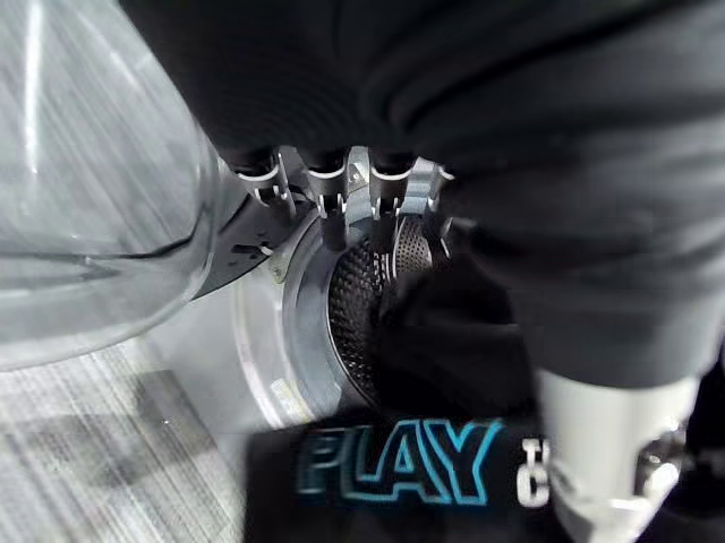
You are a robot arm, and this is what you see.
### What distance separates the spot at pixel column 48, row 284 from the camera?
[1] 253 millimeters [2] 113 millimeters [3] 76 millimeters [4] 169 millimeters
1

### Tell me the distance between the camera and the spot at pixel column 107, row 328.
[1] 304 millimeters [2] 209 millimeters
1

### Is the spot at pixel column 521, row 500 or the spot at pixel column 586, row 335 the nearer one?
[1] the spot at pixel column 586, row 335 [2] the spot at pixel column 521, row 500
1

### From the camera, how far is the spot at pixel column 561, row 294?
[1] 63 millimeters [2] 101 millimeters
1

### distance camera the spot at pixel column 588, row 313
[1] 62 millimeters [2] 7 millimeters [3] 14 millimeters [4] 30 millimeters
1

### Find the depth of the spot at pixel column 569, row 132.
[1] 50 millimeters [2] 10 millimeters [3] 17 millimeters [4] 29 millimeters
1

